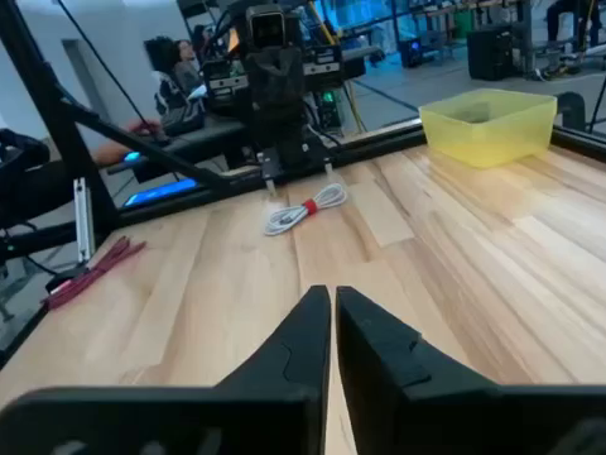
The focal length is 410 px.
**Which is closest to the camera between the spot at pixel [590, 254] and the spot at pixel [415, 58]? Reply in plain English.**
Looks like the spot at pixel [590, 254].

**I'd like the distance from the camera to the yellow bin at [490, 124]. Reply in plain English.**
0.54 m, roughly.

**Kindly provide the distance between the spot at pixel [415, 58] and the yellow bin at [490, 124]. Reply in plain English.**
5.17 m

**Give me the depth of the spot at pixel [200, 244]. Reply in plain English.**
Estimated at 0.59 m.

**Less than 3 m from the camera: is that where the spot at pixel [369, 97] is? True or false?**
False

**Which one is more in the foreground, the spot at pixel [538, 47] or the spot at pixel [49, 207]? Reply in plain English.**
Going with the spot at pixel [49, 207].

